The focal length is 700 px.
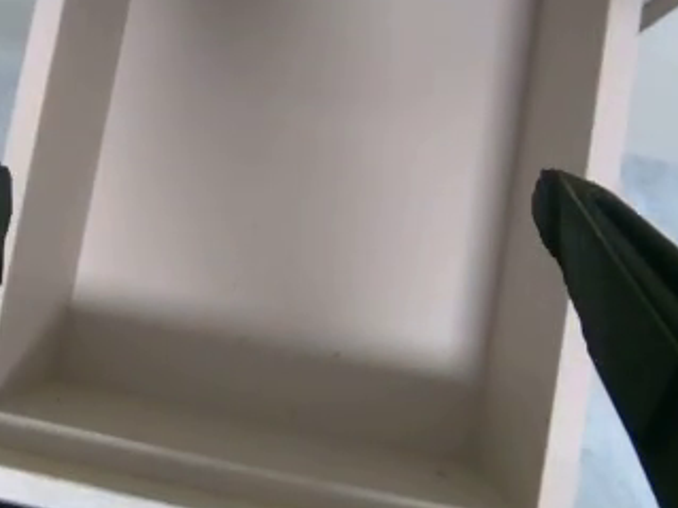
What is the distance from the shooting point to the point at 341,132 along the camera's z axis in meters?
0.54

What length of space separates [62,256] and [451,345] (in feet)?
0.98

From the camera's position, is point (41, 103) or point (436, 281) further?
point (436, 281)

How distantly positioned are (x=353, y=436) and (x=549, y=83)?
287 millimetres

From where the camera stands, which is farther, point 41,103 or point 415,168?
point 415,168

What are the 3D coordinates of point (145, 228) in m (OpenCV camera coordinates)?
(-0.154, -0.020, 0.538)

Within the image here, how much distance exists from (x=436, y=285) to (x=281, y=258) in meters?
0.12

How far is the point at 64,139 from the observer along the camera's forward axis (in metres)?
0.45

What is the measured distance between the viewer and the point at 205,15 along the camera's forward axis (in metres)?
0.52

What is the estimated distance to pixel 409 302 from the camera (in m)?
0.55

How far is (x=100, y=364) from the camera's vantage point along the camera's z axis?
1.744ft

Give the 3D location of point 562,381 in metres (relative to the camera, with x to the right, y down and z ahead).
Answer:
(0.123, 0.071, 0.424)

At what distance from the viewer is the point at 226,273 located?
54.6cm

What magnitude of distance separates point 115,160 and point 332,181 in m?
0.17

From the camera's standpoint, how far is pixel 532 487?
43.6 centimetres

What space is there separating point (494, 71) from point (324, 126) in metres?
0.13

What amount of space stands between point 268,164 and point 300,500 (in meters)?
0.26

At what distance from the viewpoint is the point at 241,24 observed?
523 mm

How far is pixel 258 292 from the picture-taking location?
544 millimetres

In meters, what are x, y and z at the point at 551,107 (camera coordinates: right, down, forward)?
(0.131, -0.093, 0.457)
